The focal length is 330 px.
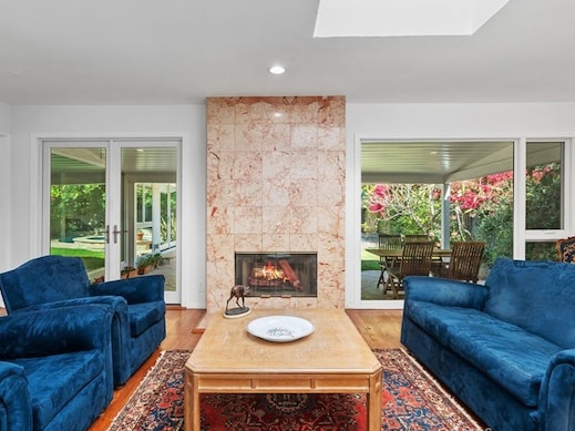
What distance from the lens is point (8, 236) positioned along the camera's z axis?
388 centimetres

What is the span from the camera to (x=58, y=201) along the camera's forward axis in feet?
13.3

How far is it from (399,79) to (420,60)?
41 centimetres

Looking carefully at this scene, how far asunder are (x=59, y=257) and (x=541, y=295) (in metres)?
3.49

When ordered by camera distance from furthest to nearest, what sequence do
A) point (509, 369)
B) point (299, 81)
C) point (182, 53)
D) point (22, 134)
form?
point (22, 134) > point (299, 81) > point (182, 53) > point (509, 369)

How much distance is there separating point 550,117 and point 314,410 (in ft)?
13.9

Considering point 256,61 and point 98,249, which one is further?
point 98,249

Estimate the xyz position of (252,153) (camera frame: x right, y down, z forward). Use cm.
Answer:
(-41, -71, 372)

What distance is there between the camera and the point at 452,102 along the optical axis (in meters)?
3.92

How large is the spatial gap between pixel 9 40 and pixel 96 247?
246cm

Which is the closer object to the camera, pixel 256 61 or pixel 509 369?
pixel 509 369

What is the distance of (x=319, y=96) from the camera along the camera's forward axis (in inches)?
146

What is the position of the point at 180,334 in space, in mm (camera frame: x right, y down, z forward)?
(-1053, 1153, 3197)

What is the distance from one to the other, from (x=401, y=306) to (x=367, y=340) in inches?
45.8

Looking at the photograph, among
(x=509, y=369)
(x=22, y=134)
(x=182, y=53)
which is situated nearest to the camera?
(x=509, y=369)

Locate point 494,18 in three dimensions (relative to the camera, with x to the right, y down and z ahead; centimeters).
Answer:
(135, -129, 218)

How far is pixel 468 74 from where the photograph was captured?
311 centimetres

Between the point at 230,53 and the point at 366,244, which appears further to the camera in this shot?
the point at 366,244

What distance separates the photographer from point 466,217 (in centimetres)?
419

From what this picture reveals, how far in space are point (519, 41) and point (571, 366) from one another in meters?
2.27

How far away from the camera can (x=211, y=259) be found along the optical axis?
3759 mm

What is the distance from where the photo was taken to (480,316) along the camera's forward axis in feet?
8.12

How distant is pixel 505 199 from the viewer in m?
4.15
